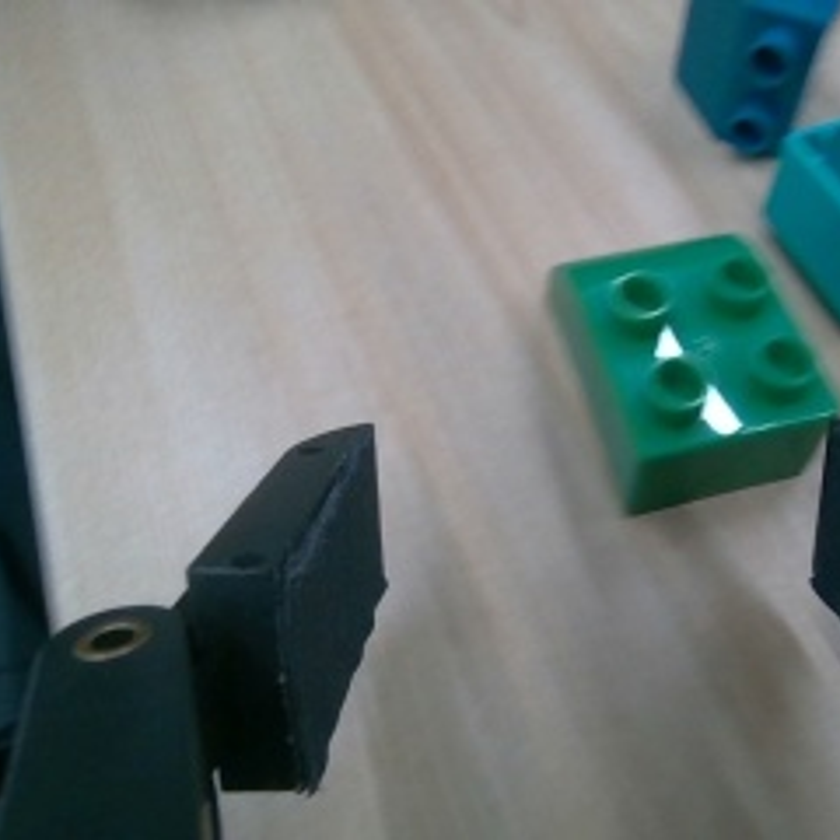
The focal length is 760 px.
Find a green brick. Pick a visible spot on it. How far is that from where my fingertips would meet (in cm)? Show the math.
Where the fingertips would meet: at (597, 465), depth ≈ 11.2 cm
Green brick: at (705, 390), depth ≈ 11.1 cm
Forward = object depth - fingertip depth = 11.1 - 11.2 = -0.1 cm
Right of the fingertips ≈ 1.6 cm
Down from the fingertips ≈ -1.1 cm
Straight-line distance = sqrt(forward^2 + right^2 + down^2) = sqrt((-0.1)^2 + 1.6^2 + (-1.1)^2) = 1.9 cm
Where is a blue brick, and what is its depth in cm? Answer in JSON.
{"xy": [747, 50], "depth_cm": 14.5}
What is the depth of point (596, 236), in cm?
15.2
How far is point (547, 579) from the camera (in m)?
0.115
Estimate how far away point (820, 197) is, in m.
0.131
